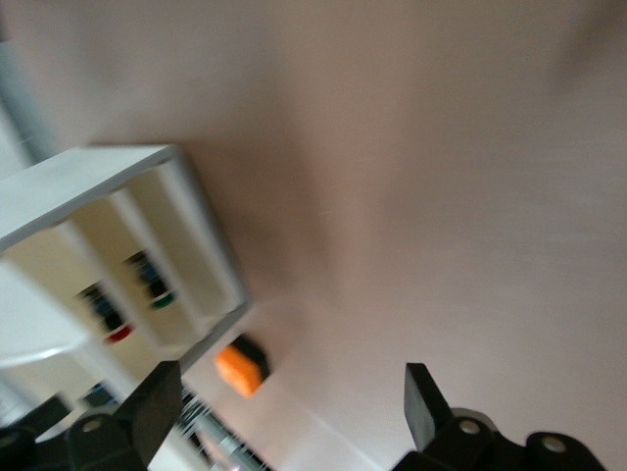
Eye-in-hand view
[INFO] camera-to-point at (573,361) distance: 288 millimetres
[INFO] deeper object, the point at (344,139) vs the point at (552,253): the point at (344,139)
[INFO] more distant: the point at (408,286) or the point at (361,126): the point at (408,286)
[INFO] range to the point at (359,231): 358 millimetres
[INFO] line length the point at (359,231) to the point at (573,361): 199 millimetres
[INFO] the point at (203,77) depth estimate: 375 millimetres
